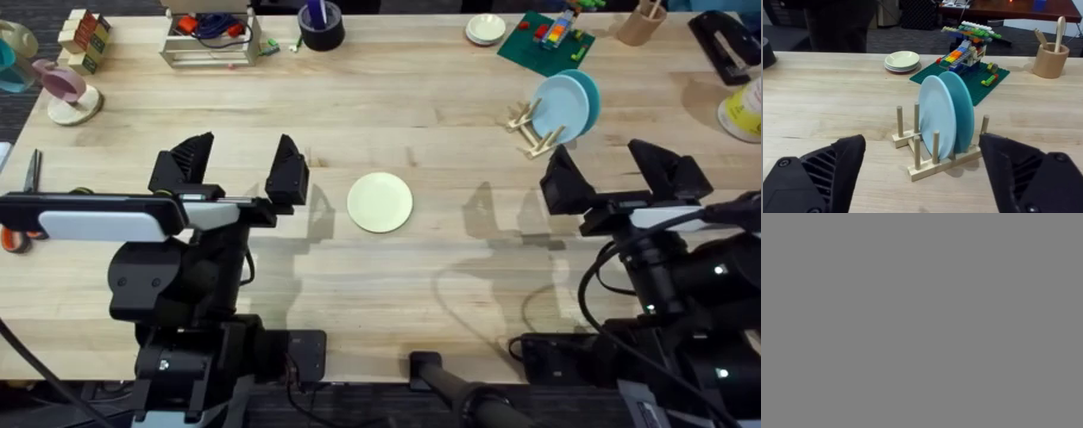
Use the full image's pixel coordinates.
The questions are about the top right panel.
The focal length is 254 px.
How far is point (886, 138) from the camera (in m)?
0.408
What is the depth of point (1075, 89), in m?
0.516
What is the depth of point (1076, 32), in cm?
287.3
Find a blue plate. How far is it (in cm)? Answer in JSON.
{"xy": [935, 114], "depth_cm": 34.7}
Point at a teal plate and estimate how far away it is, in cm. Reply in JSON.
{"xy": [965, 112], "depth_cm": 30.3}
